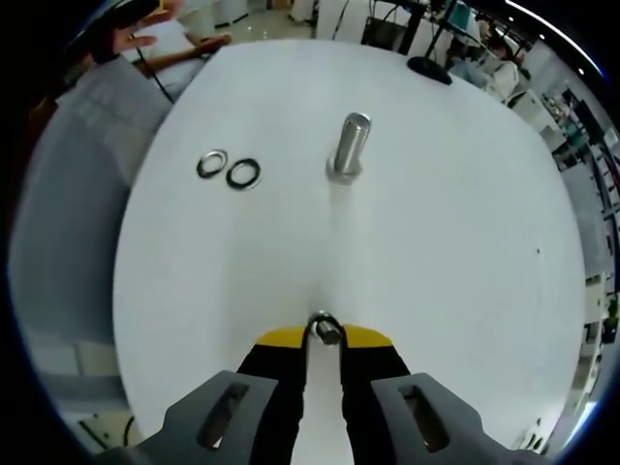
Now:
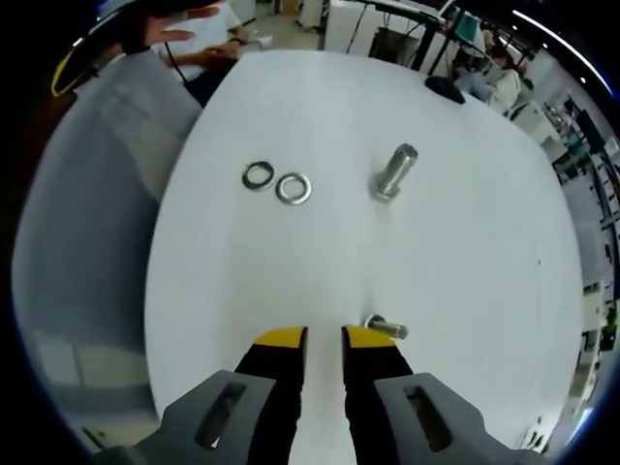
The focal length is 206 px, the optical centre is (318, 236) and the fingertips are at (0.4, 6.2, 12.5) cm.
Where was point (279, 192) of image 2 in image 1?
[230, 178]
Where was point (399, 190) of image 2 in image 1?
[361, 168]
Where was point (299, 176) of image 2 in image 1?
[253, 161]
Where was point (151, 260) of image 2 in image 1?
[119, 255]
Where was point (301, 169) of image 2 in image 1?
[258, 155]
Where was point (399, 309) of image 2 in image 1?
[373, 302]
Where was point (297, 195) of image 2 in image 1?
[248, 181]
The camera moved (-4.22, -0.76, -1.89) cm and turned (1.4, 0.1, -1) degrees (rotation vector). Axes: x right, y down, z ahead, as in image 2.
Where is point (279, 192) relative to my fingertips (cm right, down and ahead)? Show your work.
Match in image 1: (230, 178)
Lens distortion: too large to triangulate
Estimated depth ~ 19.3 cm
Right of the camera ~ -3.7 cm
Down from the camera ~ -4.3 cm
From the fingertips = (right, down, depth) - fingertips = (-3.7, -4.3, 19.3) - (0.4, 6.2, 12.5) = (-4.1, -10.5, 6.8) cm
Between the fingers? no
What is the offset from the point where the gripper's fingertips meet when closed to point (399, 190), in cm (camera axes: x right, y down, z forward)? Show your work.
Match in image 1: (361, 168)
Lens distortion: too large to triangulate
Estimated depth ~ 19.3 cm
Right of the camera ~ 8.2 cm
Down from the camera ~ -4.7 cm
From the fingertips = (right, down, depth) - fingertips = (8.2, -4.7, 19.3) - (0.4, 6.2, 12.5) = (7.8, -10.9, 6.8) cm
Between the fingers? no
